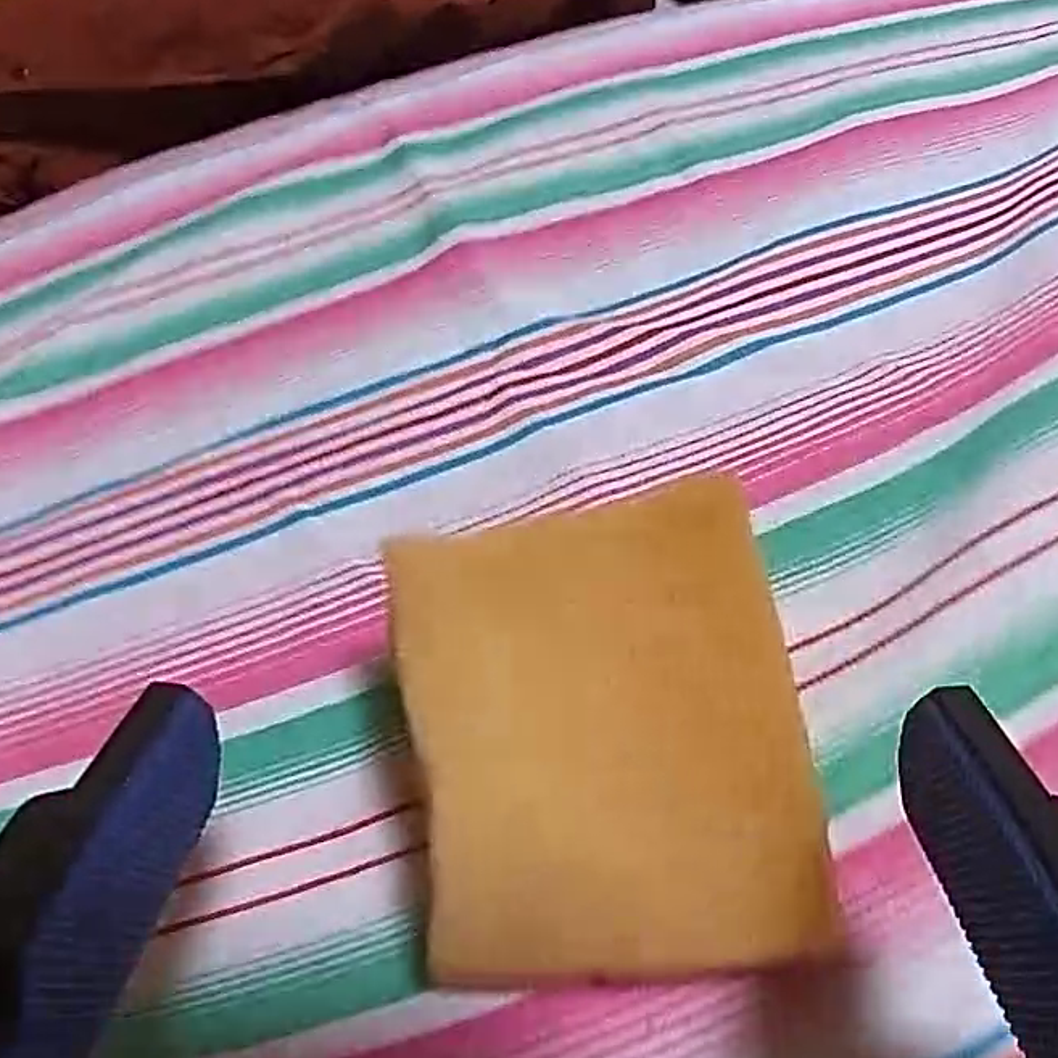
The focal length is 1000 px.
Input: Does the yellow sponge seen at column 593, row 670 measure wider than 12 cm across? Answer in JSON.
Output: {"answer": false}
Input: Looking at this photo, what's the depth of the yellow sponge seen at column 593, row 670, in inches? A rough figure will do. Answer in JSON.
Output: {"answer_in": 5}
